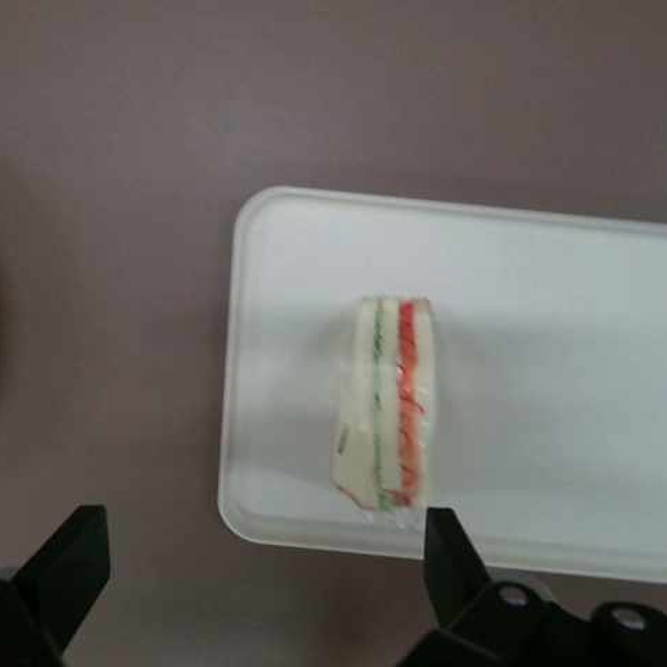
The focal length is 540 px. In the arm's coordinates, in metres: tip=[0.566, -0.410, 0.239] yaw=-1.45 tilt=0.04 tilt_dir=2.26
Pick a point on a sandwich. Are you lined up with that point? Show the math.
Sandwich: pixel (384, 407)
Spot straight below the gripper: (303, 352)
Gap right in the picture: about 0.052 m
Gap up in the picture: about -0.019 m
Picture right, in the arm's axes = (cos(yaw), sin(yaw)) = (cos(-1.45), sin(-1.45)) = (0.121, -0.993)
Picture up, in the arm's axes = (-sin(yaw), cos(yaw)) = (0.993, 0.121)
Move = gap right * picture right + gap up * picture up = 0.052 * (0.121, -0.993) + (-0.019) * (0.993, 0.121) = (-0.013, -0.054) m
Target = tip + move = (0.566, -0.410) + (-0.013, -0.054) = (0.553, -0.464) m
Distance to move = sqrt((-0.013)^2 + (-0.054)^2) = 0.056 m
Lined up (within 0.02 m)? 0.056 >= 0.02, so no
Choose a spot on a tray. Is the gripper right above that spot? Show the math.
Tray: pixel (556, 417)
Spot straight below the gripper: (303, 352)
Gap right in the picture: about 0.185 m
Gap up in the picture: about -0.050 m
Picture right, in the arm's axes = (cos(yaw), sin(yaw)) = (cos(-1.45), sin(-1.45)) = (0.121, -0.993)
Picture up, in the arm's axes = (-sin(yaw), cos(yaw)) = (0.993, 0.121)
Move = gap right * picture right + gap up * picture up = 0.185 * (0.121, -0.993) + (-0.050) * (0.993, 0.121) = (-0.027, -0.190) m
Target = tip + move = (0.566, -0.410) + (-0.027, -0.190) = (0.539, -0.600) m
Distance to move = sqrt((-0.027)^2 + (-0.190)^2) = 0.192 m
Lined up (within 0.02 m)? 0.192 >= 0.02, so no
